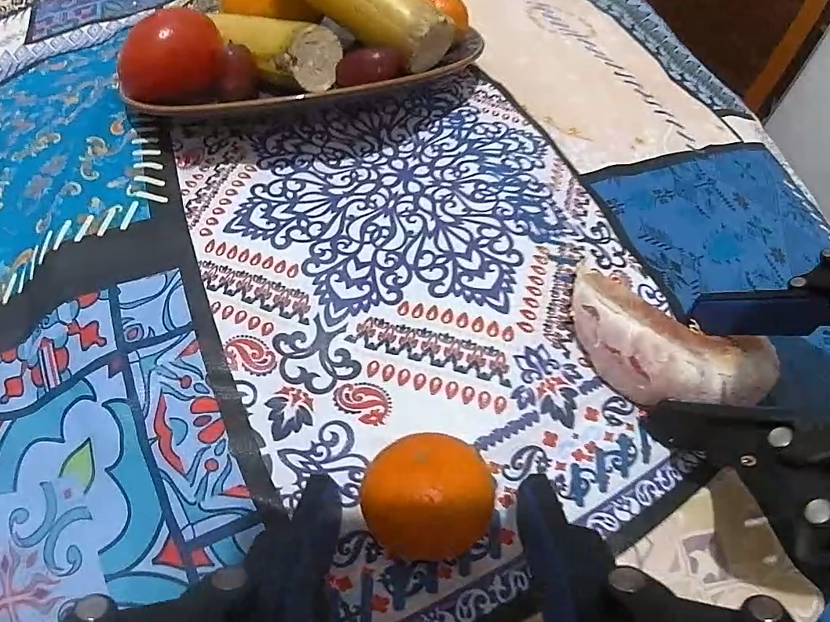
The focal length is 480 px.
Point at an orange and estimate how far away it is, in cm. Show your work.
Location: (427, 494)
Opposite edges: (360, 496), (494, 496)
Size in the image = 494 - 360 = 134 px
True size ≈ 3.3 cm
Distance from the camera = focal length * true size / size in the image = 480 * 3.3 / 134 = 11.8 cm
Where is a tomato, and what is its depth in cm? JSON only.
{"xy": [174, 51], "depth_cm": 15.3}
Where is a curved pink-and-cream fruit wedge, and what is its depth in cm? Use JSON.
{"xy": [641, 352], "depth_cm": 14.5}
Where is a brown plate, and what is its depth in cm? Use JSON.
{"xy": [466, 51], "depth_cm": 20.2}
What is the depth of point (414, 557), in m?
0.115
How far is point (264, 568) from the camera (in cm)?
8.1
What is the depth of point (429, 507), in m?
0.110
